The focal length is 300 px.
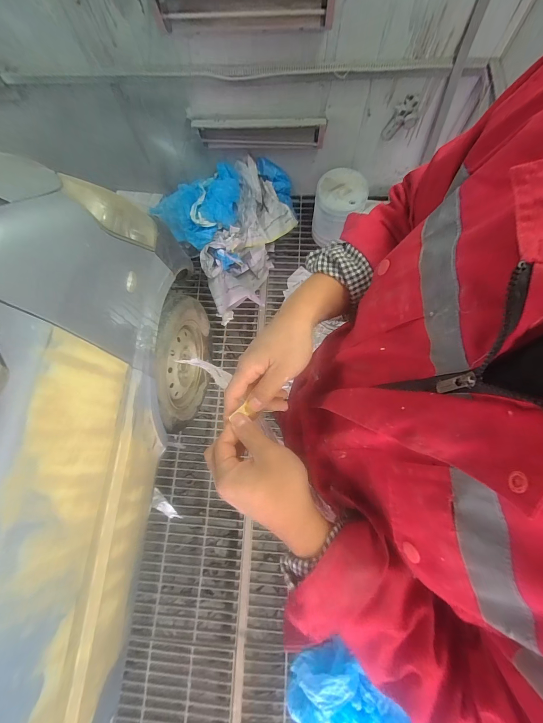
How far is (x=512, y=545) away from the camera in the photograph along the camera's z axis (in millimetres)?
181

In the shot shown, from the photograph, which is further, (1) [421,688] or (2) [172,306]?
(2) [172,306]

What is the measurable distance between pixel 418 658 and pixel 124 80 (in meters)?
1.861

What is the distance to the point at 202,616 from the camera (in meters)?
1.299

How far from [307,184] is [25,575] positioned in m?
1.935

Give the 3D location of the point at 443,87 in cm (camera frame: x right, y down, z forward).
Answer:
(68.5, -109.1, 120.4)

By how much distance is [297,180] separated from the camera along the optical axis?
5.577 ft

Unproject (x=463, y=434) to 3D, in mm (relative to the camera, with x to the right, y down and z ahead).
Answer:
(120, 46, 190)

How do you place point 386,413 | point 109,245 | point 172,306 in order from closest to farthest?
point 386,413 → point 109,245 → point 172,306

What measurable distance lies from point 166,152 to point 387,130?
1.081m

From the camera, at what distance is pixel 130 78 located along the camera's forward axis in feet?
4.056

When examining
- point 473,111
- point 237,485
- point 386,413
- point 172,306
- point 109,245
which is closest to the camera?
point 386,413

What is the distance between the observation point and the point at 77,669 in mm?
662

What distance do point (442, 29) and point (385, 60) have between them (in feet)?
0.620

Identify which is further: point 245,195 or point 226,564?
point 245,195

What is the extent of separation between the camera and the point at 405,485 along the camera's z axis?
24.0cm

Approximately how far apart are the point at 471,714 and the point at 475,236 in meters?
0.369

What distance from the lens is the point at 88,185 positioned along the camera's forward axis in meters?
0.737

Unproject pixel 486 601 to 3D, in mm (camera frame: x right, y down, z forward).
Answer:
(138, 154, 193)

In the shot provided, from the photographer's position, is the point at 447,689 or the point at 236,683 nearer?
the point at 447,689

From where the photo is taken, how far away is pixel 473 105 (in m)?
1.284

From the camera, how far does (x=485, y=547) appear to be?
0.619 ft

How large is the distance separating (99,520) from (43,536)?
18.0 cm
